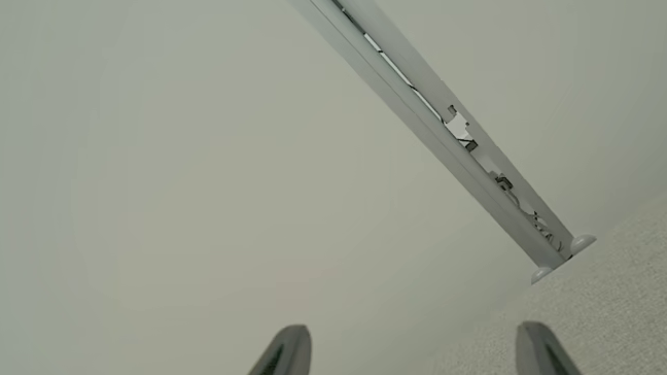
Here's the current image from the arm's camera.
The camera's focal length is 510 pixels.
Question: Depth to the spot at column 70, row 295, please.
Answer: 912 mm from the camera.

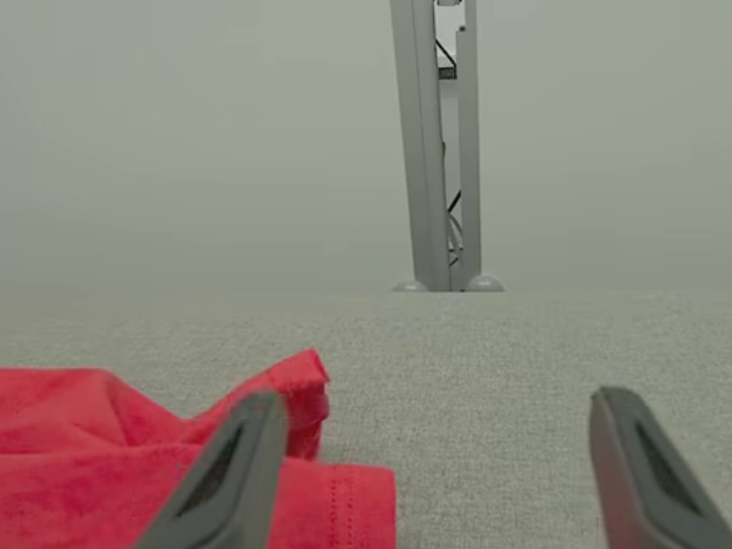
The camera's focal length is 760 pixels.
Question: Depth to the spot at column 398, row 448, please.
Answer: 287 mm from the camera.

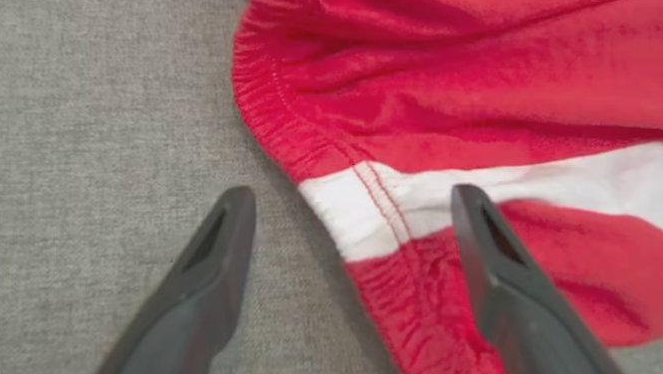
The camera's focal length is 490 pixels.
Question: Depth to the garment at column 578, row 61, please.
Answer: 150 mm from the camera.

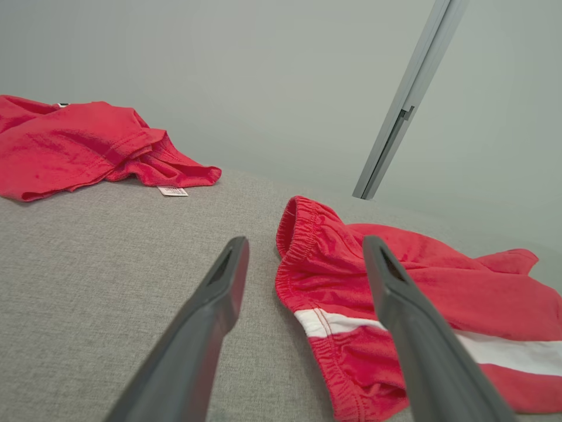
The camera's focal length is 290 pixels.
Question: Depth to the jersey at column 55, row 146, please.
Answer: 305 mm from the camera.

